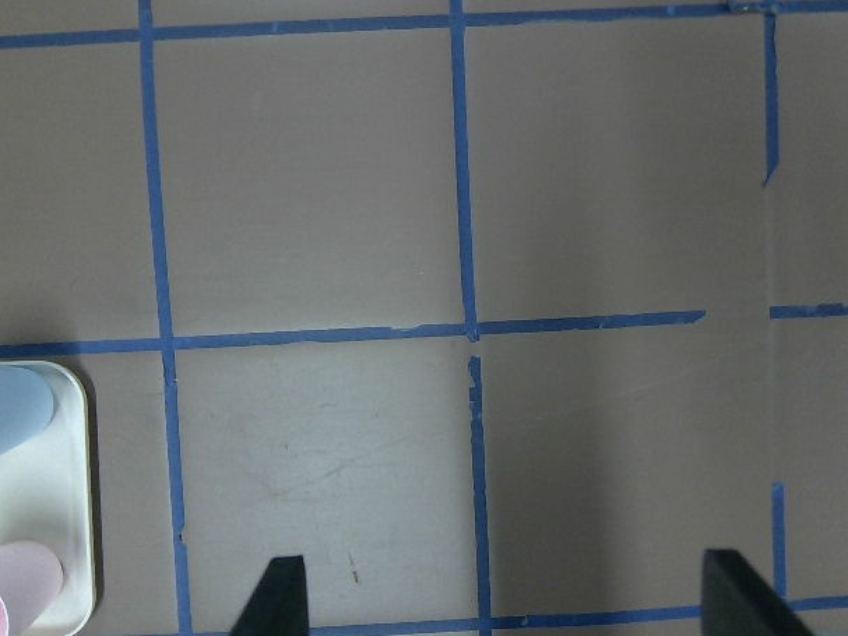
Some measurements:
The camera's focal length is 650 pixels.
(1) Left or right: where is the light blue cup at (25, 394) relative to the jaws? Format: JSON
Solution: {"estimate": "left"}
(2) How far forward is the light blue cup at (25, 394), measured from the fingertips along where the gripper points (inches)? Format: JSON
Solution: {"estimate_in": 12.0}
